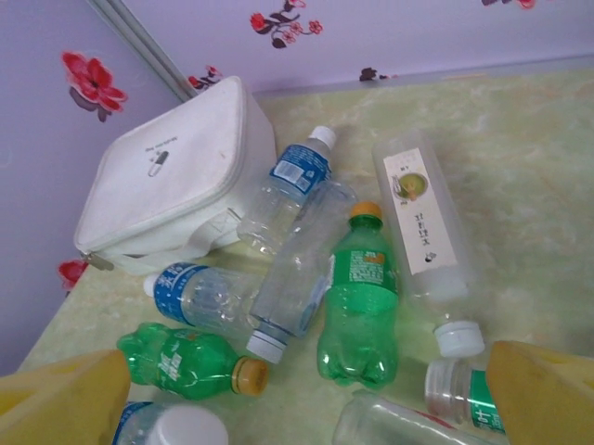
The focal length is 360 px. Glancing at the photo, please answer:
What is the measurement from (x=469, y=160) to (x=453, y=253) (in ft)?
0.481

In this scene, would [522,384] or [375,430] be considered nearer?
[522,384]

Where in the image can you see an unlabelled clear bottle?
(297,273)

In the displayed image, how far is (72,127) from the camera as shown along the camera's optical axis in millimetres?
602

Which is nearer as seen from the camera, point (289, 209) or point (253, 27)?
point (289, 209)

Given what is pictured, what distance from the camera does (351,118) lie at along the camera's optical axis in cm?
48.2

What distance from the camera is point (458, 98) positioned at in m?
0.416

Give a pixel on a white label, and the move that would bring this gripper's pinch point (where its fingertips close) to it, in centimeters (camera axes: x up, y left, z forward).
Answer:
(422, 223), offset (3.6, -9.5, 19.2)

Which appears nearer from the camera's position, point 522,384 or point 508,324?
point 522,384

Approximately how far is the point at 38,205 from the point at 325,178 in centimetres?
48.2

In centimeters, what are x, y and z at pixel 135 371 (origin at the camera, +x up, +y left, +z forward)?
(-14.5, 16.1, 35.0)

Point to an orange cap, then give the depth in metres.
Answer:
[366, 209], 0.337 metres

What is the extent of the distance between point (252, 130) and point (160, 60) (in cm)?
37.2

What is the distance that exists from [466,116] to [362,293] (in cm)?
24.9

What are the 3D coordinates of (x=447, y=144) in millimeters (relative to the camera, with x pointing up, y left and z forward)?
(85, -160, 388)

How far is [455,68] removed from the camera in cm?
45.9

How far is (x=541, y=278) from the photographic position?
279 millimetres

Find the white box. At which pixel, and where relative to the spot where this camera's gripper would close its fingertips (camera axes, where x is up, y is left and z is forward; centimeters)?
[162, 181], offset (8.7, 16.6, 34.1)

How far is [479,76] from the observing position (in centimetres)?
42.1

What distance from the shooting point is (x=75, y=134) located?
0.606 meters

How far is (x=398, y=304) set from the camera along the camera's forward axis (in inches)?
12.48

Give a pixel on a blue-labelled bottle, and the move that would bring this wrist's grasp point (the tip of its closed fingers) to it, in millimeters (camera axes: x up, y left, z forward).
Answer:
(289,181), offset (81, 13, 290)
